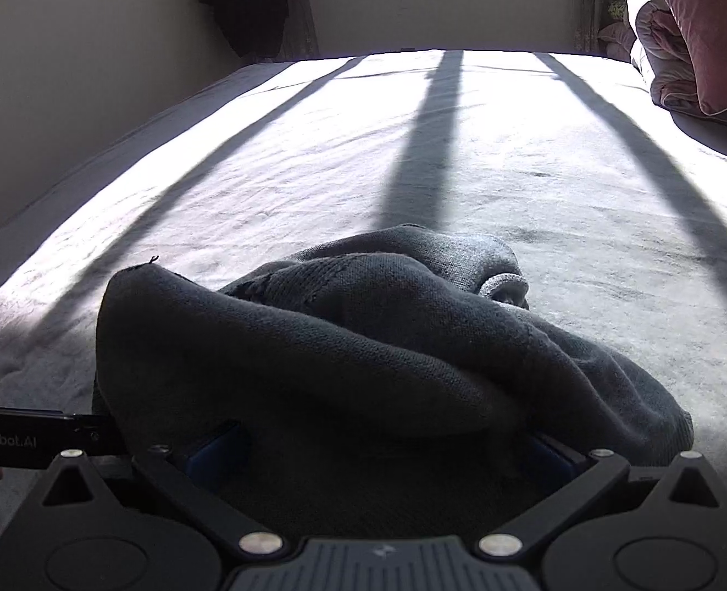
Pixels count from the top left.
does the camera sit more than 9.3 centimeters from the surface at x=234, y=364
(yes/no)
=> yes
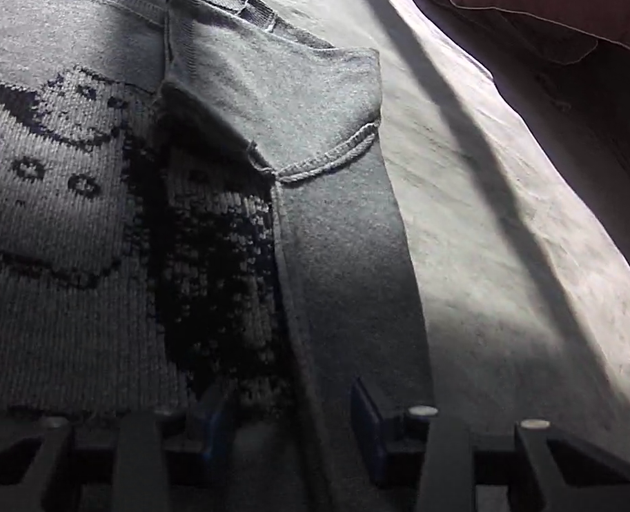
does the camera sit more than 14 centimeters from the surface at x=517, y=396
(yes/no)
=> yes
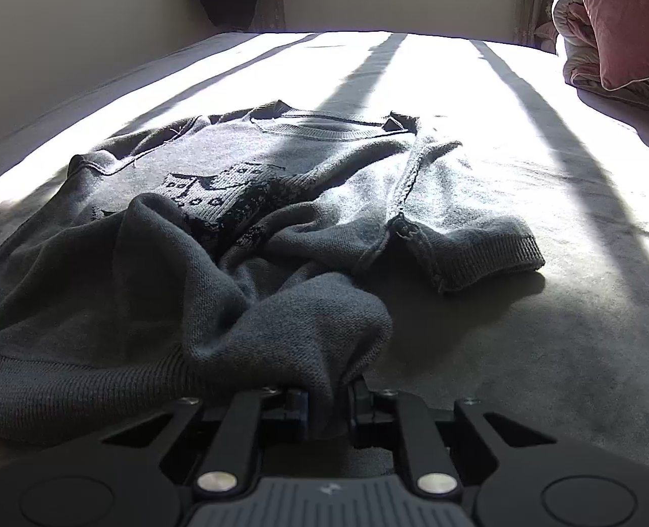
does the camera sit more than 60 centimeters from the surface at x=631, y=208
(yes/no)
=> no
